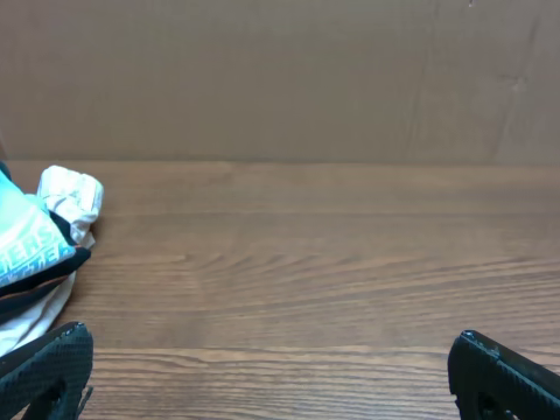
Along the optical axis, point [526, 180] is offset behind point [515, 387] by 51.3 centimeters.
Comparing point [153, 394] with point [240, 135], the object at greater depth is point [240, 135].
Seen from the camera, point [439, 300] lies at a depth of 35.1 centimeters.
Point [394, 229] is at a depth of 45.4 centimeters.
